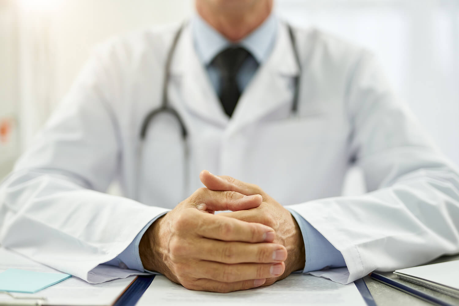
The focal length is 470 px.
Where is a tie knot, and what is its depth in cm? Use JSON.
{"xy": [230, 60], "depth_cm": 77.1}
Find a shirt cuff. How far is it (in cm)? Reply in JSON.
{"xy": [317, 248], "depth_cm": 50.8}
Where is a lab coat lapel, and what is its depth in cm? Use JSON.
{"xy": [268, 84], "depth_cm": 75.2}
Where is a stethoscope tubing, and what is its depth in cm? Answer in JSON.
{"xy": [178, 117], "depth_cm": 74.0}
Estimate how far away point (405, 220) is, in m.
0.546
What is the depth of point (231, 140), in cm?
72.1
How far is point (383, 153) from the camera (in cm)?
69.8
